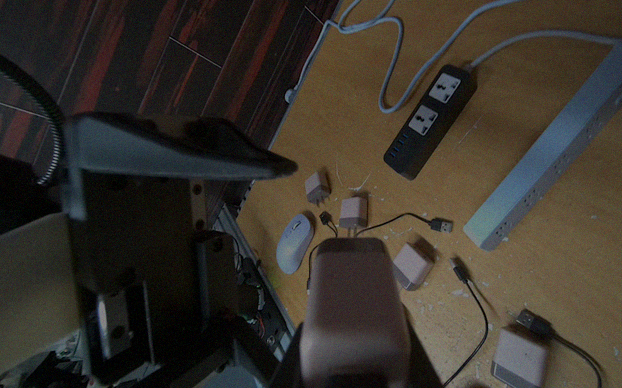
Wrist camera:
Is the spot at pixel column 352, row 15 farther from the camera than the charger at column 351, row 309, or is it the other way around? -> the spot at pixel column 352, row 15
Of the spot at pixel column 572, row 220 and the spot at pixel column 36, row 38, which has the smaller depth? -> the spot at pixel column 572, row 220
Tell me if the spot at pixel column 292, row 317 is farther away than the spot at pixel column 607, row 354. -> yes
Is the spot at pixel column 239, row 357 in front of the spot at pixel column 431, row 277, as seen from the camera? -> yes
